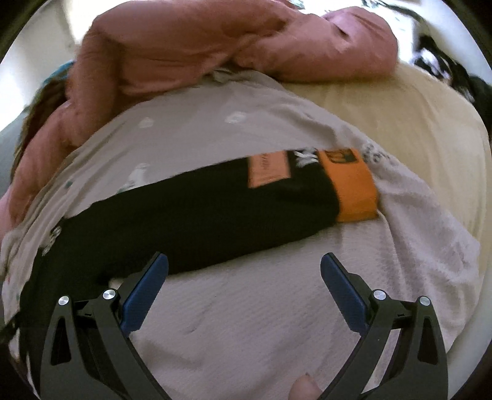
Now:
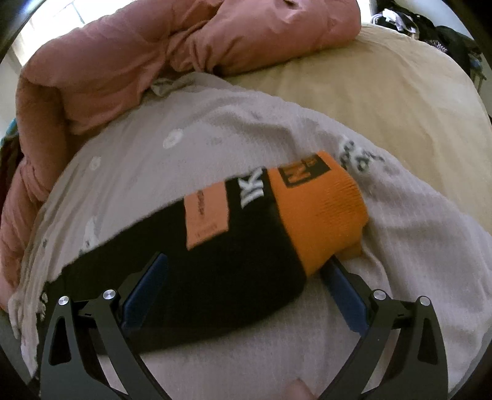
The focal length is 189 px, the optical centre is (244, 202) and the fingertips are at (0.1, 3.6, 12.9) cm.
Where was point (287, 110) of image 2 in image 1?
[332, 118]
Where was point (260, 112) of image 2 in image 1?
[312, 114]
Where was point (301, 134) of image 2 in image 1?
[340, 134]
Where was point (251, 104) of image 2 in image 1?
[306, 107]
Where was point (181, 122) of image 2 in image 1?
[244, 107]
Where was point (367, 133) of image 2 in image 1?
[382, 146]
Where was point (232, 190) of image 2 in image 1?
[290, 157]
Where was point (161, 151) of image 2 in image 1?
[222, 125]
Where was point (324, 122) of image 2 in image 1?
[356, 131]
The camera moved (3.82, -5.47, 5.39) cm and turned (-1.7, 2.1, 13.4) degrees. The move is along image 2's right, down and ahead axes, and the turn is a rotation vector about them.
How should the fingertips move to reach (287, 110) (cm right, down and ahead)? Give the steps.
In image 1: (332, 118)
Lens distortion: too large to triangulate
Depth by eye ≈ 15.8 cm
Right of the camera ≈ 4.0 cm
Down from the camera ≈ -8.5 cm
Offset = (right, down, depth) − fingertips = (4.0, -8.5, 15.8) − (0.1, 3.6, 12.9) = (3.9, -12.1, 2.9) cm
Between the fingers? no
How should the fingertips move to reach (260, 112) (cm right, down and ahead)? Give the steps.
In image 1: (312, 114)
Lens distortion: too large to triangulate
Depth by eye ≈ 16.9 cm
Right of the camera ≈ 1.5 cm
Down from the camera ≈ -8.7 cm
Offset = (right, down, depth) − fingertips = (1.5, -8.7, 16.9) − (0.1, 3.6, 12.9) = (1.4, -12.3, 4.0) cm
Between the fingers? no
